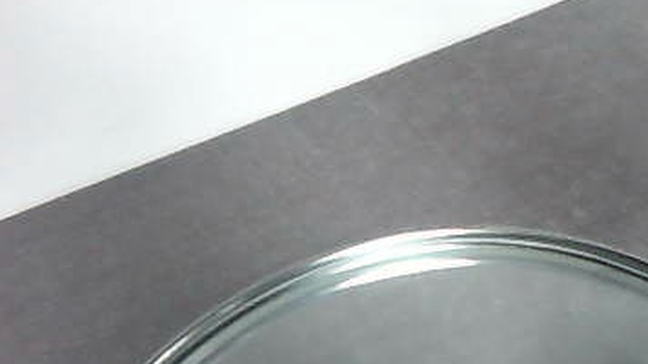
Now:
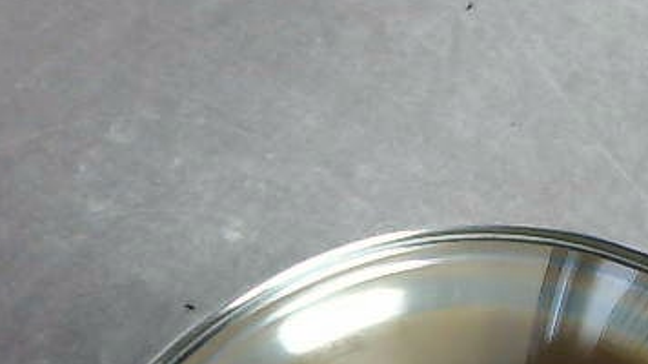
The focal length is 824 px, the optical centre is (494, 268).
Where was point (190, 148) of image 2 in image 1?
[636, 195]
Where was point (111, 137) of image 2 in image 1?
[591, 175]
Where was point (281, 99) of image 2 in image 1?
out of view
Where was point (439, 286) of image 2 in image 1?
out of view
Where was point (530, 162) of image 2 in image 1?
out of view
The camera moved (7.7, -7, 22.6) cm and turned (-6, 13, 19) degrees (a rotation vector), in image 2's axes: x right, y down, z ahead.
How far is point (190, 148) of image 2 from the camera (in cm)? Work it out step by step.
In image 1: (636, 195)
Lens distortion: small
Without the rotation = (636, 195) rotated by (6, -13, -19) degrees = (406, 97)
Disparity in x = 406 - 190 = 216 px
Pixels from centre = 406 - 494 = -88 px
Depth = (focal length * move right - pixels from centre * move ahead) / disparity = (824 * 7.7 - (-88) * 22.6) / 216 = (6344.8 - (-1988.8)) / 216 = 8333.6 / 216 = 38.6 cm
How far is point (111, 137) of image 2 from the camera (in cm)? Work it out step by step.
In image 1: (591, 175)
Lens distortion: small
Without the rotation = (591, 175) rotated by (6, -13, -19) degrees = (356, 91)
Disparity in x = 356 - 111 = 245 px
Pixels from centre = 356 - 494 = -138 px
Depth = (focal length * move right - pixels from centre * move ahead) / disparity = (824 * 7.7 - (-138) * 22.6) / 245 = (6344.8 - (-3118.8)) / 245 = 9463.6 / 245 = 38.6 cm
